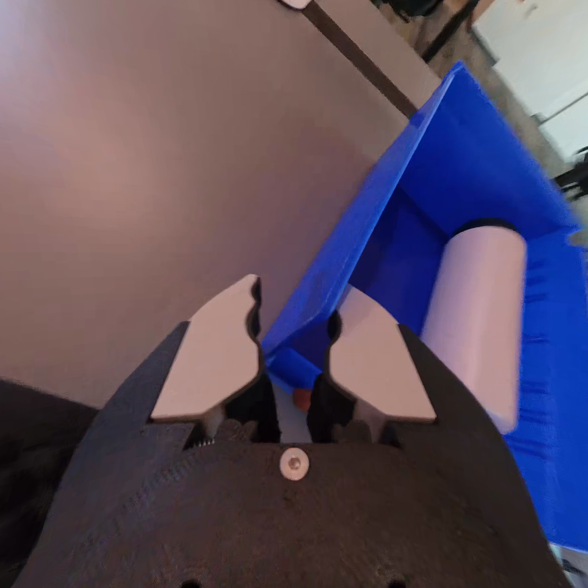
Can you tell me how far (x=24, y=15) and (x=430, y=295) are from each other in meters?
0.39

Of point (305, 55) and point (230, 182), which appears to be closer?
point (230, 182)

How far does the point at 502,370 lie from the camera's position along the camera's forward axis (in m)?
0.18

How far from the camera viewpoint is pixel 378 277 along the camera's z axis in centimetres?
24.7

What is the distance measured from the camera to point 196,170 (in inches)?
7.35

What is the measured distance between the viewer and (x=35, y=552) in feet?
0.14

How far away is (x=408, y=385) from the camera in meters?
0.07

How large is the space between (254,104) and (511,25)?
4762 millimetres

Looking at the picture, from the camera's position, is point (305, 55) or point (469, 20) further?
point (469, 20)

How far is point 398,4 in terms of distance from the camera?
4.124 ft

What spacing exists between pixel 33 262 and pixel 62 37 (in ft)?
0.53

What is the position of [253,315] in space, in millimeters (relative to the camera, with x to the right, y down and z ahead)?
(-17, 9, 103)

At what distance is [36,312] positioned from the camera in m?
0.12

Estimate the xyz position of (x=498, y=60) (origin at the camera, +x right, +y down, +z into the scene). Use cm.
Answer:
(261.7, -299.3, 315.8)

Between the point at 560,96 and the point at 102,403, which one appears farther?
the point at 560,96

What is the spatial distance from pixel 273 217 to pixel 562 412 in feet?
0.87

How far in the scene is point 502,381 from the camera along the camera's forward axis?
0.18 m

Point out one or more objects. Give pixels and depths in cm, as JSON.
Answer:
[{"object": "pale cylindrical bottle", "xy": [477, 318], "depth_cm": 20.3}]
